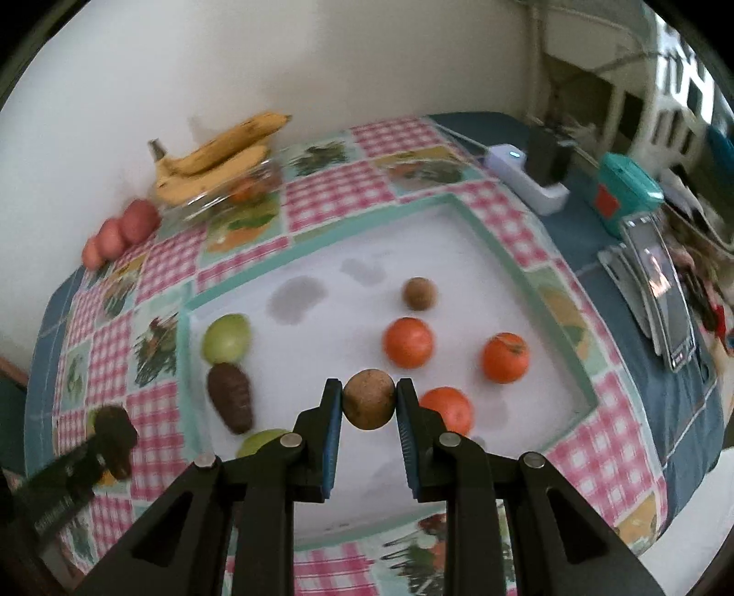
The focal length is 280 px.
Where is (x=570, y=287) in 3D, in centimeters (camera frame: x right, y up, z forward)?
(19.8, 2.7, 21.9)

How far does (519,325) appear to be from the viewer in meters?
0.207

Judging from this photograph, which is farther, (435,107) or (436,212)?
(435,107)

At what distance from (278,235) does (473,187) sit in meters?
0.229

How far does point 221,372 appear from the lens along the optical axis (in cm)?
19.3

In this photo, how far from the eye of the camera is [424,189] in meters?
0.291

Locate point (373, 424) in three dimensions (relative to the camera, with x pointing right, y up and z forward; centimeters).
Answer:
(0.3, -4.6, 11.2)

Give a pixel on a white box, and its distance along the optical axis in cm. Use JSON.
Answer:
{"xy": [525, 180], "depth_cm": 26.4}

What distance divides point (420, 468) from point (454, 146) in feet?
1.394

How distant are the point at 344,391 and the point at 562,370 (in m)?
0.174

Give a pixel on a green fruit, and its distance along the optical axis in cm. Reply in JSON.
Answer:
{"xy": [227, 337], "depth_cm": 20.9}

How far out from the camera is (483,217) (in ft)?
0.870

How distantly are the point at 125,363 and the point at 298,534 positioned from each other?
291mm

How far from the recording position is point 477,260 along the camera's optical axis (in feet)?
0.792

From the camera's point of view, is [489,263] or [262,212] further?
[262,212]

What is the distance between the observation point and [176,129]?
323 millimetres

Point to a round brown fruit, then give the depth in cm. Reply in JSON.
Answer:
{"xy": [369, 404], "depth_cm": 11.1}

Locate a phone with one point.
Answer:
[661, 294]

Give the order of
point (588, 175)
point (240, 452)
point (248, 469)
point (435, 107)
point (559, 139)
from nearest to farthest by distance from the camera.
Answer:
point (248, 469)
point (240, 452)
point (559, 139)
point (588, 175)
point (435, 107)

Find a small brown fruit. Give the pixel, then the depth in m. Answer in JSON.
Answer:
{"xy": [419, 294], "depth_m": 0.211}

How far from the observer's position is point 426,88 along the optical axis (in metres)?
0.375

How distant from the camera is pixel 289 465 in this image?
70 mm
